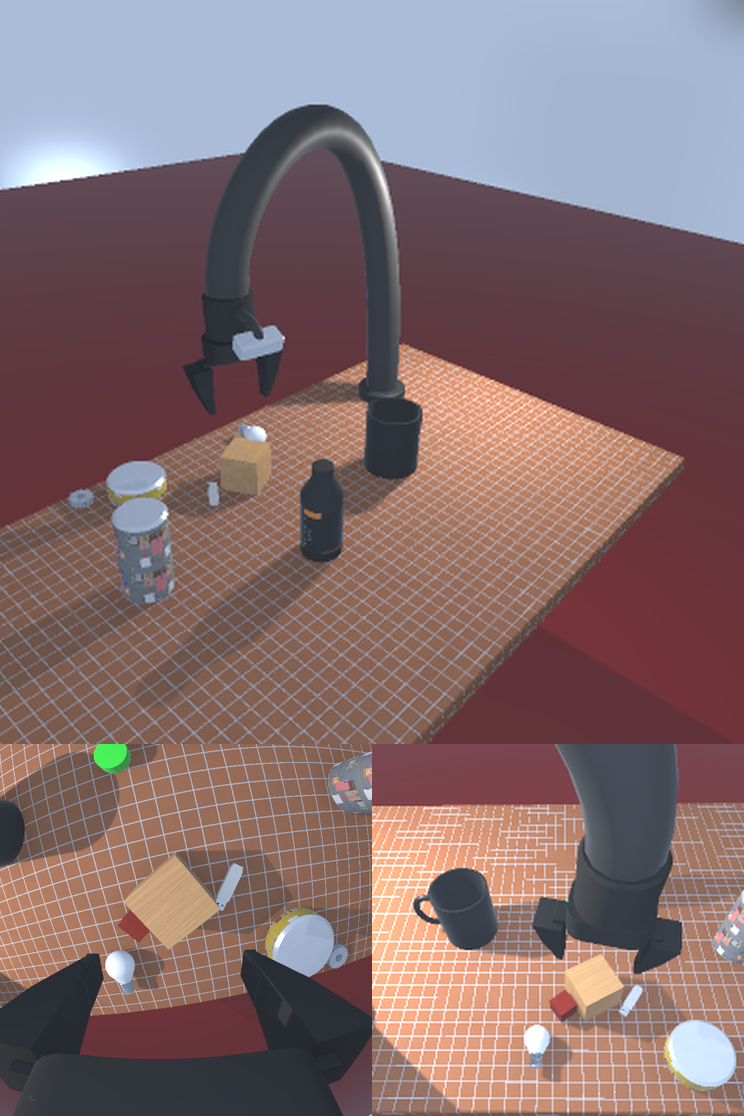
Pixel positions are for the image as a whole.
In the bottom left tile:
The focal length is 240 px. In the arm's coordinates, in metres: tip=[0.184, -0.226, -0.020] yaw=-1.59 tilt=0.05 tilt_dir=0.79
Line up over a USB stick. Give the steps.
USB stick: pixel (229, 885)
Where the gripper would land: (174, 921)
Gap right in the image ≈ 0.059 m
Gap up in the image ≈ 0.021 m
Image right, in the arm's axes = (cos(yaw), sin(yaw)) = (cos(-1.59), sin(-1.59)) = (-0.019, -1.000)
Image up, in the arm's axes = (-sin(yaw), cos(yaw)) = (1.000, -0.019)
Move = gap right * image right + gap up * image up = 0.059 * (-0.019, -1.000) + 0.021 * (1.000, -0.019) = (0.020, -0.059) m
Target = tip + move = (0.184, -0.226) + (0.020, -0.059) = (0.204, -0.285) m
Length of the move = sqrt(0.020^2 + (-0.059)^2) = 0.062 m
Lined up already (within 0.02 m)? 0.062 >= 0.02, so no
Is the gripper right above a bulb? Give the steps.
Bulb: pixel (122, 969)
Where the gripper would land: (174, 921)
Gap right in the image ≈ -0.059 m
Gap up in the image ≈ -0.067 m
Image right, in the arm's axes = (cos(yaw), sin(yaw)) = (cos(-1.59), sin(-1.59)) = (-0.019, -1.000)
Image up, in the arm's axes = (-sin(yaw), cos(yaw)) = (1.000, -0.019)
Move = gap right * image right + gap up * image up = -0.059 * (-0.019, -1.000) + (-0.067) * (1.000, -0.019) = (-0.066, 0.060) m
Target = tip + move = (0.184, -0.226) + (-0.066, 0.060) = (0.118, -0.166) m
Length of the move = sqrt((-0.066)^2 + 0.060^2) = 0.089 m
Lined up (within 0.02 m)? 0.089 >= 0.02, so no
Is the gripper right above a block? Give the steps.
Block: pixel (133, 927)
Where the gripper would land: (174, 921)
Gap right in the image ≈ -0.042 m
Gap up in the image ≈ -0.018 m
Image right, in the arm's axes = (cos(yaw), sin(yaw)) = (cos(-1.59), sin(-1.59)) = (-0.019, -1.000)
Image up, in the arm's axes = (-sin(yaw), cos(yaw)) = (1.000, -0.019)
Move = gap right * image right + gap up * image up = -0.042 * (-0.019, -1.000) + (-0.018) * (1.000, -0.019) = (-0.017, 0.042) m
Target = tip + move = (0.184, -0.226) + (-0.017, 0.042) = (0.167, -0.184) m
Length of the move = sqrt((-0.017)^2 + 0.042^2) = 0.045 m
Lined up (within 0.02 m)? 0.045 >= 0.02, so no
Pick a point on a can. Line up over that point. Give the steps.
Can: pixel (300, 941)
Where the gripper would land: (174, 921)
Gap right in the image ≈ 0.140 m
Gap up in the image ≈ -0.034 m
Image right, in the arm's axes = (cos(yaw), sin(yaw)) = (cos(-1.59), sin(-1.59)) = (-0.019, -1.000)
Image up, in the arm's axes = (-sin(yaw), cos(yaw)) = (1.000, -0.019)
Move = gap right * image right + gap up * image up = 0.140 * (-0.019, -1.000) + (-0.034) * (1.000, -0.019) = (-0.037, -0.139) m
Target = tip + move = (0.184, -0.226) + (-0.037, -0.139) = (0.147, -0.365) m
Length of the move = sqrt((-0.037)^2 + (-0.139)^2) = 0.144 m
Lined up already (within 0.02 m)? 0.144 >= 0.02, so no
